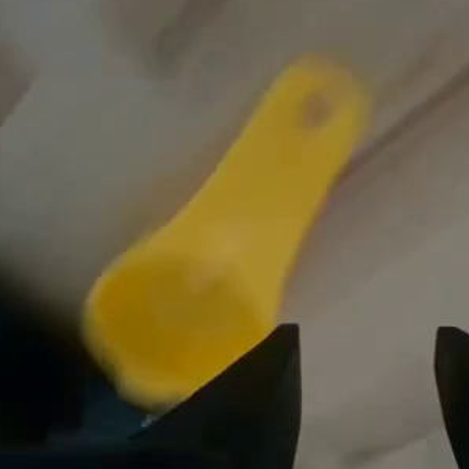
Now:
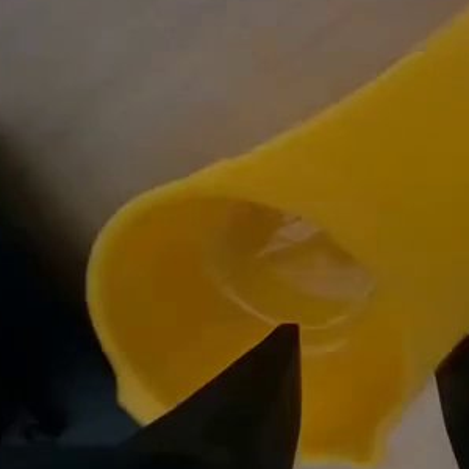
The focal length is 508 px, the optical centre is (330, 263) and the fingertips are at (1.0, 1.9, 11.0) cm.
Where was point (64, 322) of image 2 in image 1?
[67, 364]
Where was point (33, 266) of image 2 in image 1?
[37, 333]
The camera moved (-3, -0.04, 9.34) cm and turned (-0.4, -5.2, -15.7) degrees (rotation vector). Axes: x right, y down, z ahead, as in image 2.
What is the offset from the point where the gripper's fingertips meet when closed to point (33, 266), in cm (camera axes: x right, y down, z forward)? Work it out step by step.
Match in image 1: (37, 333)
Lens distortion: small
Without the rotation = (37, 333) rotated by (0.4, 5.2, 15.7) degrees = (88, 254)
Disparity in x = 88 - 33 = 55 px
Pixels from centre = 88 - 330 = -242 px
Depth = (focal length · move right - pixels from centre · move ahead) / disparity = (508 · (-3) - (-242) · 9.34) / 55 = (-1524 - (-2260.28)) / 55 = 736.28 / 55 = 13.4 cm
Right of the camera = (x - centre x) · depth / focal length = (33 - 330) · 13.4 / 508 = -7.8 cm
Down from the camera = (y - centre y) · depth / focal length = (266 - 263) · 13.4 / 508 = 0.1 cm
From the fingertips = (right, down, depth) - fingertips = (-7.8, 0.1, 13.4) - (1.0, 1.9, 11.0) = (-8.8, -1.8, 2.4) cm
If I closed now, would that point be between the fingertips? no
